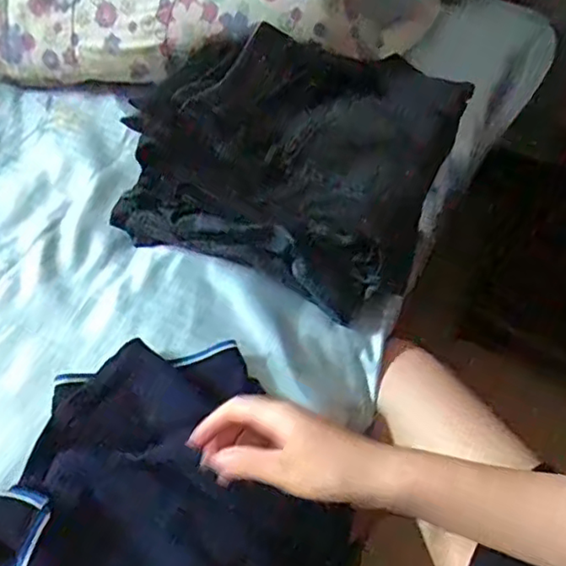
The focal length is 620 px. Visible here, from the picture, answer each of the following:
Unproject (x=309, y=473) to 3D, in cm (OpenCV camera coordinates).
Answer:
(1.6, 12.0, 39.2)

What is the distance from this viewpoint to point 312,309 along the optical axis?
0.588m

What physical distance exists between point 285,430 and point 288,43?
437 millimetres

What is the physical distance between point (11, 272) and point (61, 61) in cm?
28.2

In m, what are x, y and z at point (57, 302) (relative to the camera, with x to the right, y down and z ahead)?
(-0.213, 0.019, 0.589)

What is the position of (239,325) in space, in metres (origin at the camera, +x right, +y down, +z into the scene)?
(-0.041, 0.040, 0.584)

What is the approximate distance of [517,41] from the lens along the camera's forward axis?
3.112ft

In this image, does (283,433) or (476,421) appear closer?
(283,433)

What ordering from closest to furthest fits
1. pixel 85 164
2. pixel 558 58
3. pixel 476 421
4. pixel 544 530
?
pixel 544 530
pixel 476 421
pixel 85 164
pixel 558 58

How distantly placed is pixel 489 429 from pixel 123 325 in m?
0.346

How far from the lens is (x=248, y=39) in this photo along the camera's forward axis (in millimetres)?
671

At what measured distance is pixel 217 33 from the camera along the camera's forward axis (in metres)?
0.671

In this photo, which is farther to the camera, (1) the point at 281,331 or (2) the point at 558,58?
(2) the point at 558,58

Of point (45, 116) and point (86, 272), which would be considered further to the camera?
point (45, 116)

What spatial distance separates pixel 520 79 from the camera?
3.338 feet

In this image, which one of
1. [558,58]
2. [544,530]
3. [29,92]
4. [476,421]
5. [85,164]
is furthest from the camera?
[558,58]

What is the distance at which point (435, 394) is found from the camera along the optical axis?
58.2 cm

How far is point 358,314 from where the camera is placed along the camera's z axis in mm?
595

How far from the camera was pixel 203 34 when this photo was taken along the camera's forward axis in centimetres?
67.6

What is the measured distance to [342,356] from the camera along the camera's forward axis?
0.587m

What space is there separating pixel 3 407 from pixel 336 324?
30.4 cm

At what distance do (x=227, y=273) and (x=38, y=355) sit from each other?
187 millimetres

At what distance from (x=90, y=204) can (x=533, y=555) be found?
520 mm
